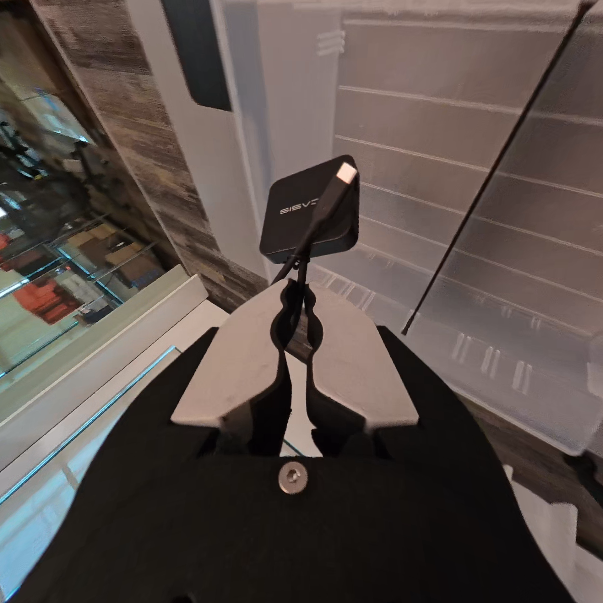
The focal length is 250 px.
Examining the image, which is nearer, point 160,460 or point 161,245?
point 160,460

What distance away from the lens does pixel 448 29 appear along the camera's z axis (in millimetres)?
148

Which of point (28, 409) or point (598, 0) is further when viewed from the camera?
point (28, 409)

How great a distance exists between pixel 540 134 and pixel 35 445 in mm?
3739

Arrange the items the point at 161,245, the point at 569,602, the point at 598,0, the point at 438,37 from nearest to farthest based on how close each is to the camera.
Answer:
the point at 569,602 < the point at 598,0 < the point at 438,37 < the point at 161,245

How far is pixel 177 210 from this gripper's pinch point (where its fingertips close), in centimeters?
249.7

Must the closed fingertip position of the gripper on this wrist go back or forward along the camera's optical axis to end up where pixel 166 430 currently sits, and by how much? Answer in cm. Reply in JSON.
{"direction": "back", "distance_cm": 8.2}

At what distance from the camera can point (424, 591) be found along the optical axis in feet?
0.123

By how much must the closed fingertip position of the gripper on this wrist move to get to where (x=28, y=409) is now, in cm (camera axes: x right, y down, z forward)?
(-239.3, 95.6, 207.6)

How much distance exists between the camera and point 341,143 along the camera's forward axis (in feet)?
0.755

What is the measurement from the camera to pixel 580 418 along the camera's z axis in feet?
0.611

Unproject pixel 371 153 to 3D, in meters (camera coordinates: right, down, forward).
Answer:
(0.061, -0.129, 0.221)

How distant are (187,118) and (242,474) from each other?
1.358 ft

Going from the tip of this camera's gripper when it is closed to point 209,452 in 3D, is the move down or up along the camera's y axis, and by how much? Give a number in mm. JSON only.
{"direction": "down", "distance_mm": 44}

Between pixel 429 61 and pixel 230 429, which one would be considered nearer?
pixel 230 429

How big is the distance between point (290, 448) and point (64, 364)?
2.401 metres

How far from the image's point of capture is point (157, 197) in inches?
90.73

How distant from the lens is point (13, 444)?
224.4 cm

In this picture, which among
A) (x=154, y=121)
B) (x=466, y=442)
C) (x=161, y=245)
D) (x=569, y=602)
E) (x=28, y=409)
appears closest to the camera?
(x=569, y=602)

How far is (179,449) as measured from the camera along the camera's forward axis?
5.8cm

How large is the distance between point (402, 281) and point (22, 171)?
452.6 centimetres

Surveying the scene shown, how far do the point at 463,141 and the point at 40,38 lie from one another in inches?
109.07

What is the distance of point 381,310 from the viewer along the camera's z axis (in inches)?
9.85

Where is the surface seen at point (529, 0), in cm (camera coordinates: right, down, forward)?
(11.4, -15.1, 12.7)

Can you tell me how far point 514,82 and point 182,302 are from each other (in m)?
3.345

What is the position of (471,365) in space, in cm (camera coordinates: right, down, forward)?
(14.4, 5.4, 21.4)

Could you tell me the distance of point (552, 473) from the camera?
1520 mm
